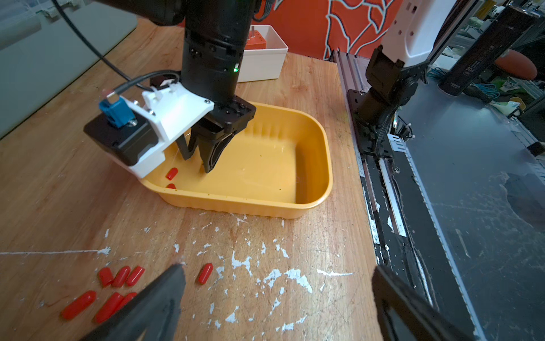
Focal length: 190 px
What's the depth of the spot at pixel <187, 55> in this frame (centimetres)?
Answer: 17.6 cm
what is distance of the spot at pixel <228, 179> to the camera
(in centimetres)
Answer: 29.7 cm
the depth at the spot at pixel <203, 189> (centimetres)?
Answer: 28.1 cm
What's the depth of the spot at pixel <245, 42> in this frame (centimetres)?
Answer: 18.4 cm
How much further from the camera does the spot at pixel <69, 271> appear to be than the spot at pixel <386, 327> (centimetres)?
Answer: 12.3 cm
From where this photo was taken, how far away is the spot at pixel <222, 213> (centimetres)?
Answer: 26.7 cm
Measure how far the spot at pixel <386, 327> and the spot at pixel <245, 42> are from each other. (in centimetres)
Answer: 21.7 cm
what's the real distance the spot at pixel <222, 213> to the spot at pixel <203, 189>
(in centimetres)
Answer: 4.5 cm
